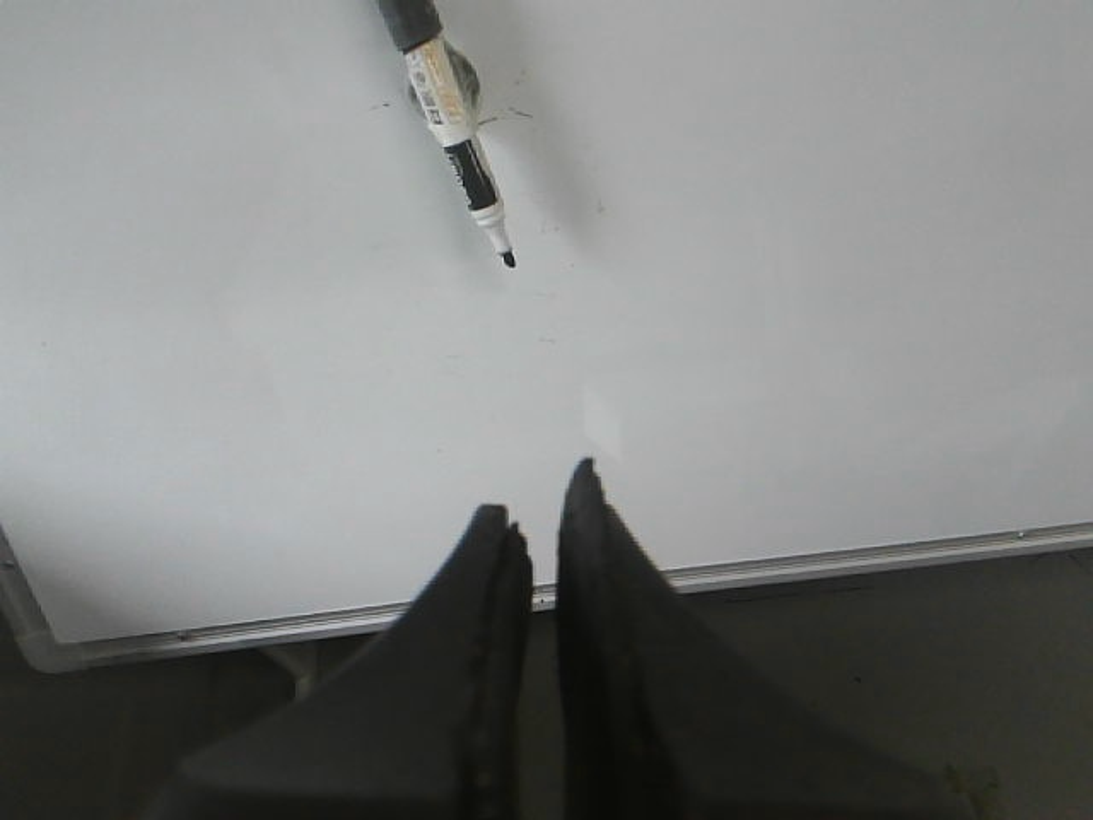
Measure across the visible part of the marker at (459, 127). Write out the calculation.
True size: about 1.7 cm
Endpoints: (436, 137), (476, 121)
Apparent size = sqrt((476 - 436)^2 + (137 - 121)^2) = 43 px
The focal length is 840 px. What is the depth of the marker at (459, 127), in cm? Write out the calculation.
Depth = focal length * true size / apparent size = 840 * 1.7 / 43 = 33.2 cm
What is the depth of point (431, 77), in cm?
32.3
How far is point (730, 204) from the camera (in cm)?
38.6
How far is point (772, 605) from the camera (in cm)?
118.3
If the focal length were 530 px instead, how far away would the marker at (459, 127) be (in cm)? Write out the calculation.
Depth = focal length * true size / apparent size = 530 * 1.7 / 43 = 21.0 cm
